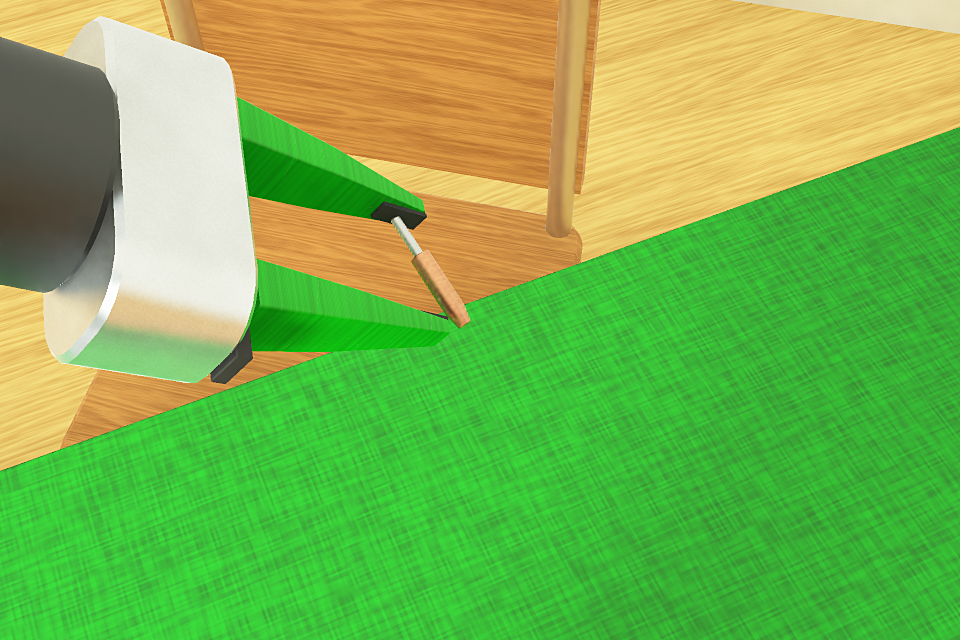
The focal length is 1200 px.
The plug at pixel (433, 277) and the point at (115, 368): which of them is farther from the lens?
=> the plug at pixel (433, 277)
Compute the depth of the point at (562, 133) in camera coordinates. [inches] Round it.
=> 45 inches
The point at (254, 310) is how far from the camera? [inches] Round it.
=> 15 inches
